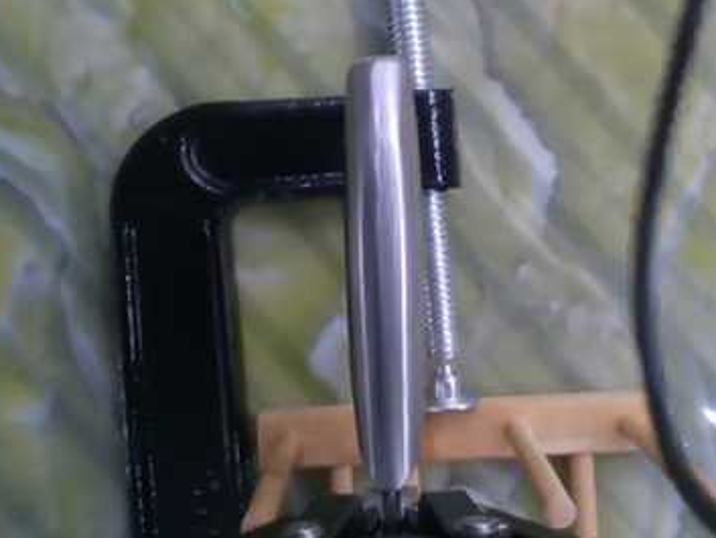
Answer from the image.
Tell me how far it is between the spot at pixel column 248, row 43 and the small wooden knife rack at pixel column 508, row 437. Measure in m. Just the number.
Answer: 0.182
The spot at pixel column 530, row 165: less than 0.57 m from camera? Yes or no?
Answer: Yes.
Say whether the small wooden knife rack at pixel column 508, row 437 is located less than 0.8 m from the camera that shot this. Yes or no?
Answer: Yes.
